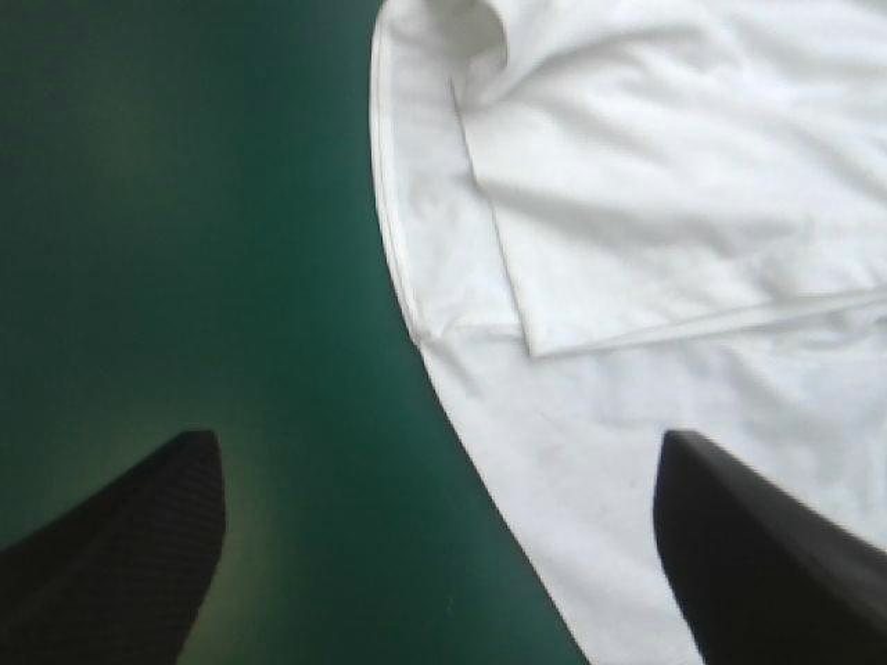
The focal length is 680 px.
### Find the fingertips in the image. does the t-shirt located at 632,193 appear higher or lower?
Higher.

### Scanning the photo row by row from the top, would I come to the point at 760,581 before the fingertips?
No.

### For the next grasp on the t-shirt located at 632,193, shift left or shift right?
Right.

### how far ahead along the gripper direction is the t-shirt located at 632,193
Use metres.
0.219 metres.

